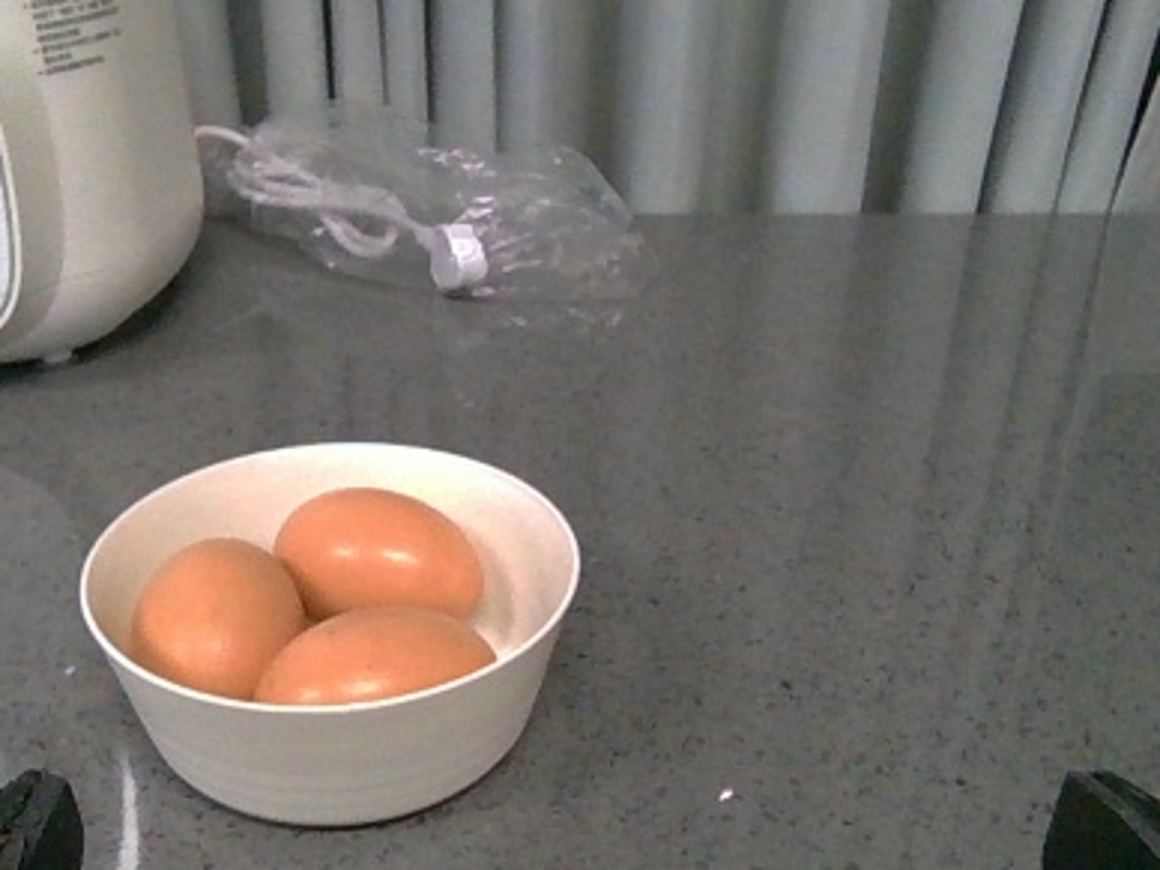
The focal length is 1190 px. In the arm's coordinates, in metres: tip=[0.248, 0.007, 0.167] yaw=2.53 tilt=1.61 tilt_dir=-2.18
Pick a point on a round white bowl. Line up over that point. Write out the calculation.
Round white bowl: pixel (336, 730)
Spot straight below the gripper: below the image
Offset right in the image ≈ -0.033 m
Offset up in the image ≈ 0.115 m
Image right, in the arm's axes = (cos(yaw), sin(yaw)) = (cos(2.53), sin(2.53)) = (-0.819, 0.574)
Image up, in the arm's axes = (-sin(yaw), cos(yaw)) = (-0.574, -0.819)
Move = offset right × image right + offset up × image up = -0.033 × (-0.819, 0.574) + 0.115 × (-0.574, -0.819) = (-0.039, -0.113) m
New position = tip + move = (0.248, 0.007) + (-0.039, -0.113) = (0.209, -0.106) m
Distance to move = √((-0.039)² + (-0.113)²) = 0.120 m
Lined up to begin with (within 0.02 m)? 0.120 ≥ 0.02, so no
